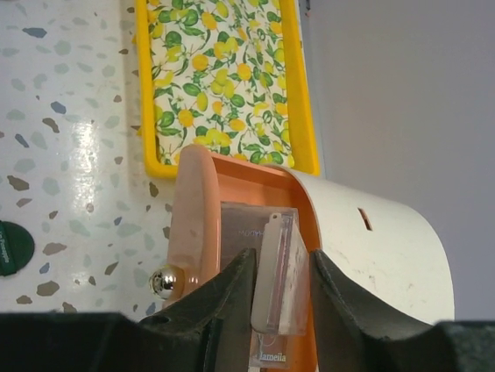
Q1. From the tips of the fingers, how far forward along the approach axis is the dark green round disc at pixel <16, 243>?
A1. About 0.109 m.

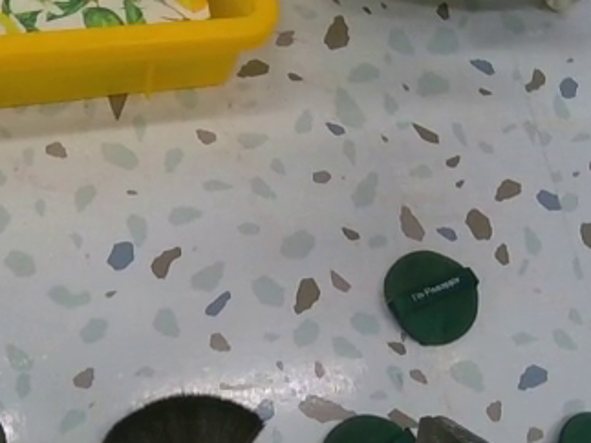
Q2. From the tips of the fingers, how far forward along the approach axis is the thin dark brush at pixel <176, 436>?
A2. About 0.093 m.

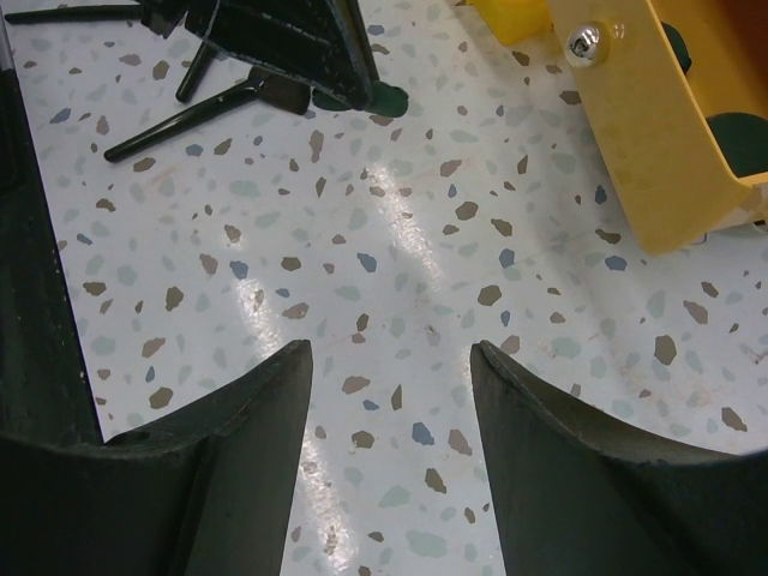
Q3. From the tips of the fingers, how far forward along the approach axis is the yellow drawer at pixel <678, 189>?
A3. About 0.092 m.

